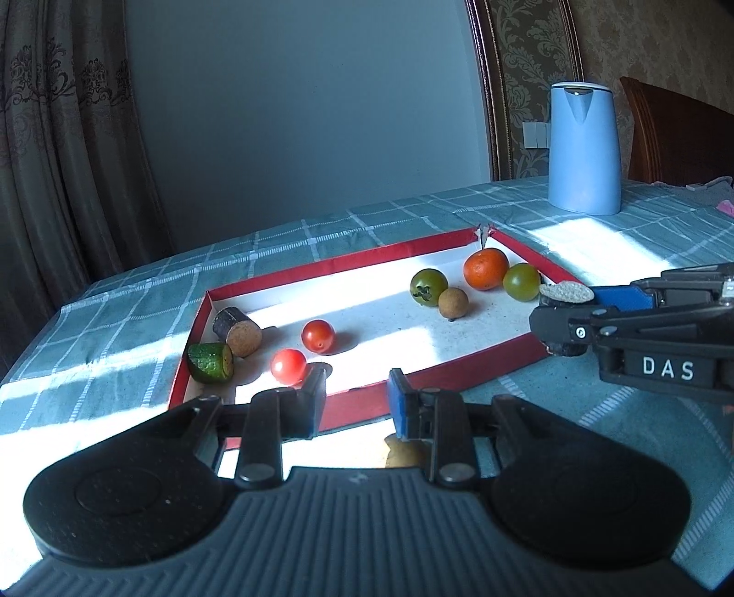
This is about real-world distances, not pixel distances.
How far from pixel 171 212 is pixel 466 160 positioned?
3.741ft

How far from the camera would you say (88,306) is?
448mm

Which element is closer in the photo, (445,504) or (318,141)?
(445,504)

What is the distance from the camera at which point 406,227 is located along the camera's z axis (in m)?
0.520

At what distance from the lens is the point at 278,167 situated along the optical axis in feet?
3.730

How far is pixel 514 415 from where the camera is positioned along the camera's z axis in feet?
0.262

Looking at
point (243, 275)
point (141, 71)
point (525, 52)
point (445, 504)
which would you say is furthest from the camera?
point (141, 71)

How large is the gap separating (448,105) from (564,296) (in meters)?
1.080

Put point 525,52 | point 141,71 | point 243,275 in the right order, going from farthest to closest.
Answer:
point 141,71 → point 525,52 → point 243,275

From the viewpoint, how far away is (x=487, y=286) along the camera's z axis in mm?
306

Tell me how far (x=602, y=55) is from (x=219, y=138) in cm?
150.2

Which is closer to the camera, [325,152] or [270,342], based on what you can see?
[270,342]

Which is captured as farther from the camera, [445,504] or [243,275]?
[243,275]

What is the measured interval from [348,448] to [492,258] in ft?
0.700

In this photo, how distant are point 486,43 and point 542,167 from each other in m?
0.465

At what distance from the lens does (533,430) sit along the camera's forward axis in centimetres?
7.4

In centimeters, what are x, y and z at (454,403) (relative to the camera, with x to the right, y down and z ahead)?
(2.7, 3.2, 9.1)

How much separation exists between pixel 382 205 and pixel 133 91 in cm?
116.0

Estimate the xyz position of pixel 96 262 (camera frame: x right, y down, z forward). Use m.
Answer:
(-0.786, -0.086, 0.807)

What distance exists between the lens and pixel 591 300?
0.157 metres

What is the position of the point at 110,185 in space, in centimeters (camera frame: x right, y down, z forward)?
(-86.2, -36.8, 92.0)

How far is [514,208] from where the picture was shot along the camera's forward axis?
0.542 metres

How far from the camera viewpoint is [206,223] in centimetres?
122.7
